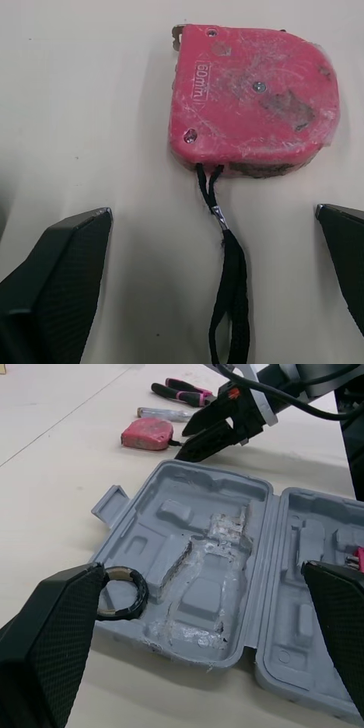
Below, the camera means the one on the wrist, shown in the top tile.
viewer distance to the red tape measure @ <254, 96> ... 10.5 cm
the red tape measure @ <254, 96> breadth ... 5.7 cm
